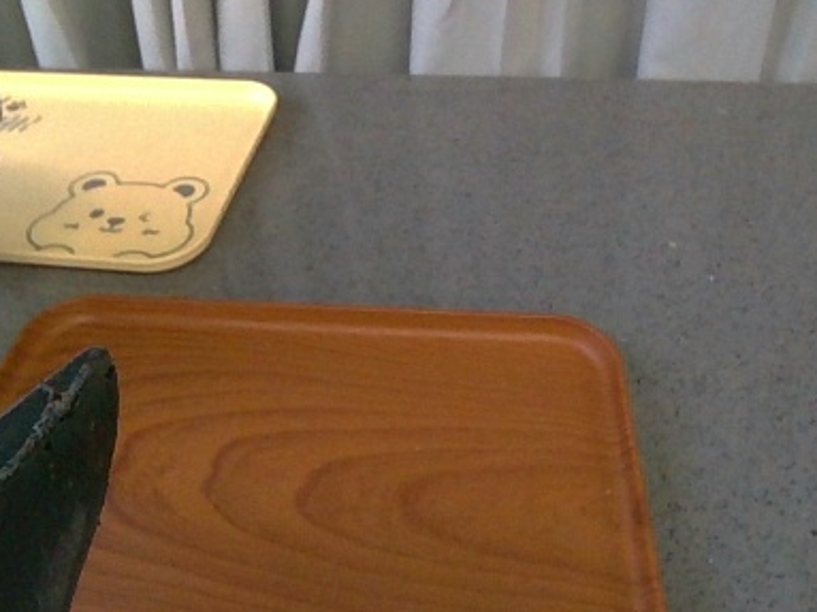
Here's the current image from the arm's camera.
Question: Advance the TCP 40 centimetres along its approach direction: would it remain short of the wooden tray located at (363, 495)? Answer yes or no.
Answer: no

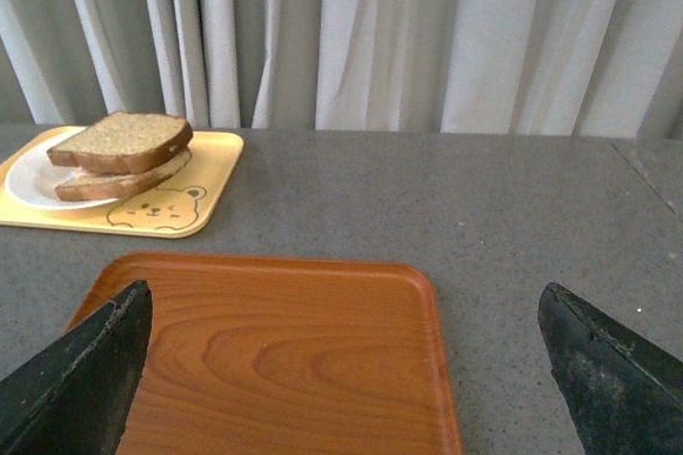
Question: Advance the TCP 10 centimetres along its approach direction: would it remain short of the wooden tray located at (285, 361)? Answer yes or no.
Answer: yes

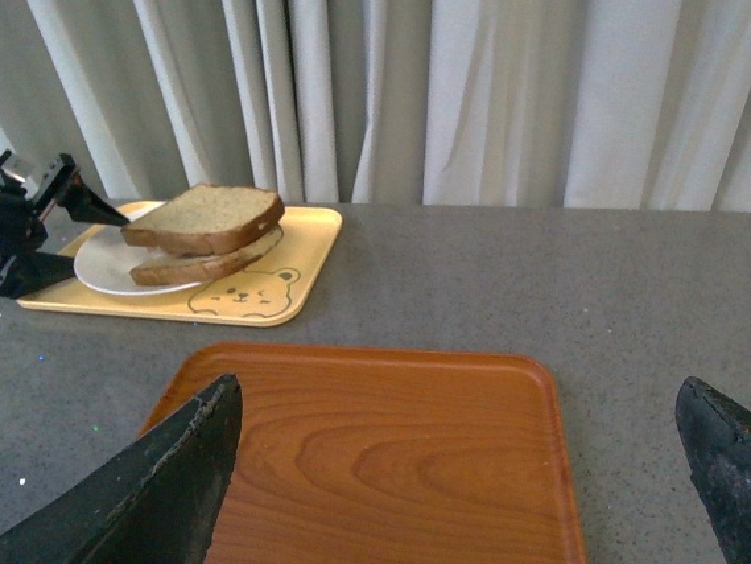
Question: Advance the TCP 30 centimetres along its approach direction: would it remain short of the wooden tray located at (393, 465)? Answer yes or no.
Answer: no

